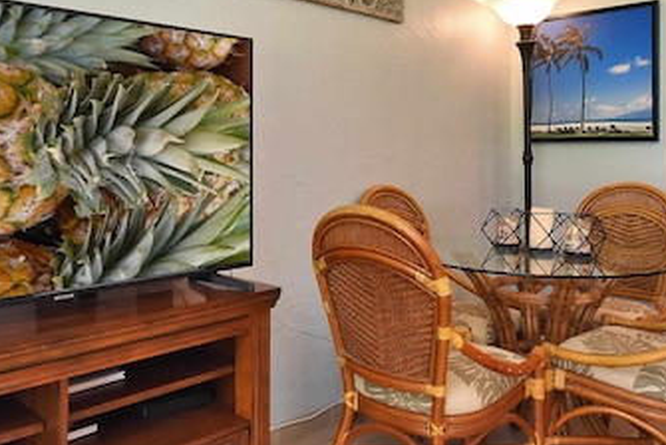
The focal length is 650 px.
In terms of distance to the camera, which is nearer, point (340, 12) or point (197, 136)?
point (197, 136)

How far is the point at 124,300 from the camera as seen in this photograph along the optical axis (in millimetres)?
1686

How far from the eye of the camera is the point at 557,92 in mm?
3547

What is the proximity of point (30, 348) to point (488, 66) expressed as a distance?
9.69 ft

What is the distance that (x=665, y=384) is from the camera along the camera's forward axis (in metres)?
1.90

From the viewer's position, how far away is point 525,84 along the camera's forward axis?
330 centimetres

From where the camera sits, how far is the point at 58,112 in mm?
1487

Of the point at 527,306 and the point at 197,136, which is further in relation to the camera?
the point at 527,306

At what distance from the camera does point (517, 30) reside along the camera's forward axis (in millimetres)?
3555

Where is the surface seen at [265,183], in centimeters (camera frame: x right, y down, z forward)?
(-26, -15, 244)

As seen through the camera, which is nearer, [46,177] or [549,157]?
[46,177]

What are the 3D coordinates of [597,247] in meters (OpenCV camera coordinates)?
(0.96, 0.08, 2.44)

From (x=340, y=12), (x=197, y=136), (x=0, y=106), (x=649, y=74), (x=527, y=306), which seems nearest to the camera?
(x=0, y=106)

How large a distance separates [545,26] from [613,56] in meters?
0.42

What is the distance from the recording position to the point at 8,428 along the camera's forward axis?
1.39m

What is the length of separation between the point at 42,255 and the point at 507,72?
2968 millimetres

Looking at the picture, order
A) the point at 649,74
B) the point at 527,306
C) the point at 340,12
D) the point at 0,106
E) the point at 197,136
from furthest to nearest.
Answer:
the point at 649,74
the point at 340,12
the point at 527,306
the point at 197,136
the point at 0,106

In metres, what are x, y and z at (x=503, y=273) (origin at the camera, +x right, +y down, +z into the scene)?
(0.52, 0.15, 2.02)

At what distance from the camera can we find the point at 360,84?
2.83m

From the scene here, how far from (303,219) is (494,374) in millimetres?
1006

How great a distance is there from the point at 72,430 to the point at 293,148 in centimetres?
132

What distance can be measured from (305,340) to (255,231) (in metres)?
0.55

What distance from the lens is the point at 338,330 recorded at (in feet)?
6.34
